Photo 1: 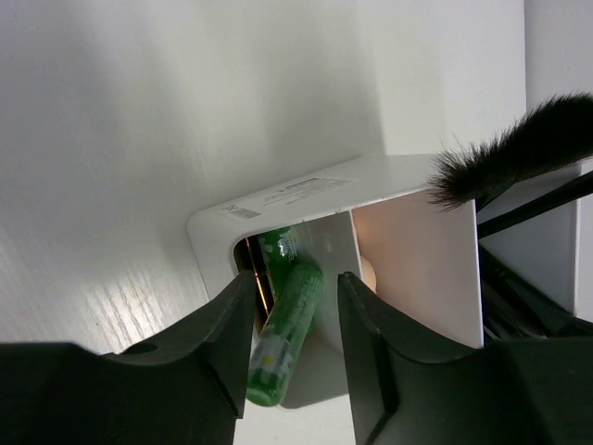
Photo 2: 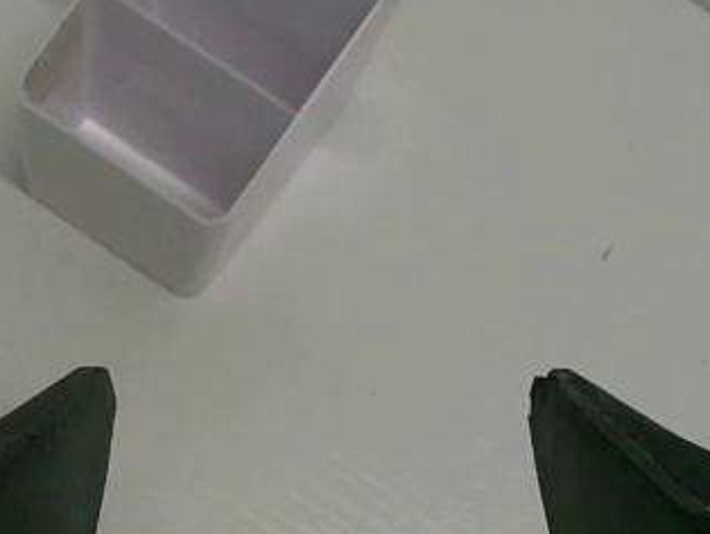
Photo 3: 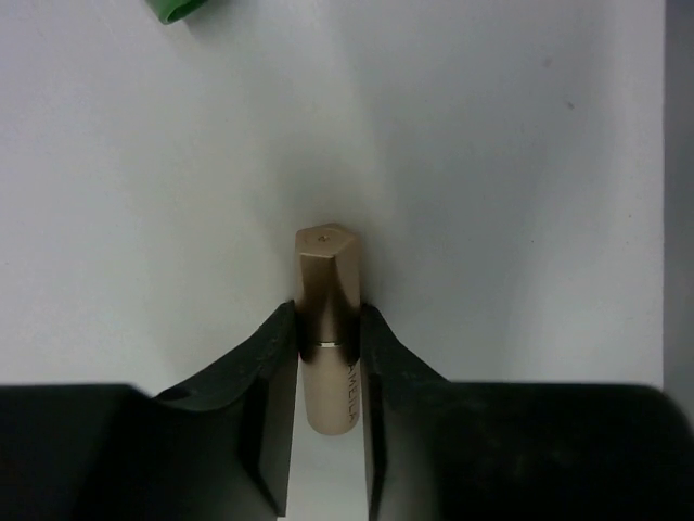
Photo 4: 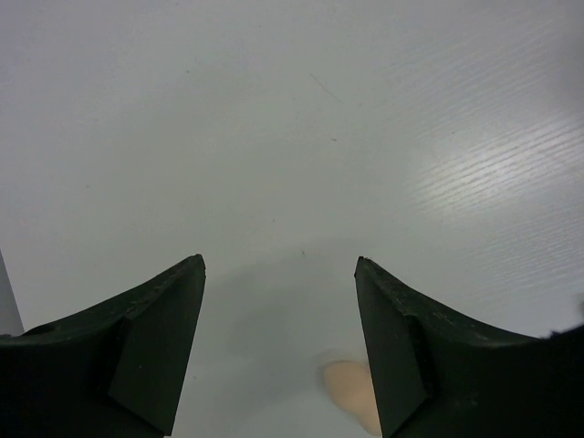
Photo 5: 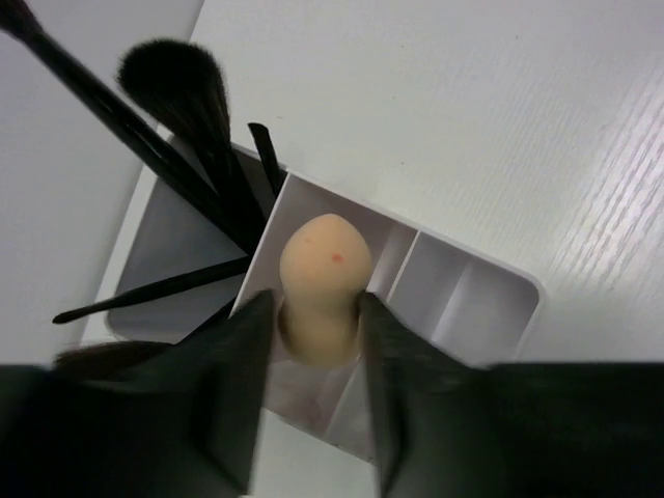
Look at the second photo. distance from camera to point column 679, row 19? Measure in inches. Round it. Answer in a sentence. Its depth is about 22 inches.
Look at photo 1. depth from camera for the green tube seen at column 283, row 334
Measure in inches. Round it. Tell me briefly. About 6 inches.
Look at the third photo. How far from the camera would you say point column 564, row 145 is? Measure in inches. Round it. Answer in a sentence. I'd estimate 4 inches.
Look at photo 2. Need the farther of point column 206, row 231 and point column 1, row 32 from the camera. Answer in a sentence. Point column 1, row 32 is further away.
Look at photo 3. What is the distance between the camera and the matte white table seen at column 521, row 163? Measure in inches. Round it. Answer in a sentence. I'd estimate 5 inches.
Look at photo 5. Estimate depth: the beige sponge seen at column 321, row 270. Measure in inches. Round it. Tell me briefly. Close to 5 inches.
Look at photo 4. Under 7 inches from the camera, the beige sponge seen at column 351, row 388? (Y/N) N.
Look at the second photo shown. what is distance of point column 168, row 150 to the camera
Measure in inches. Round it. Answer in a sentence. That's 15 inches.
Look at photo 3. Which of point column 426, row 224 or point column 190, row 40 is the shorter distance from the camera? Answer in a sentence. Pretty sure it's point column 190, row 40.
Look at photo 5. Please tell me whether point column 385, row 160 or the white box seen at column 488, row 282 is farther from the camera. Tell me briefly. Looks like point column 385, row 160.
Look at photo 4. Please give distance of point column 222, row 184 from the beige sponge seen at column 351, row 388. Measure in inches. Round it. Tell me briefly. About 8 inches, straight-line.
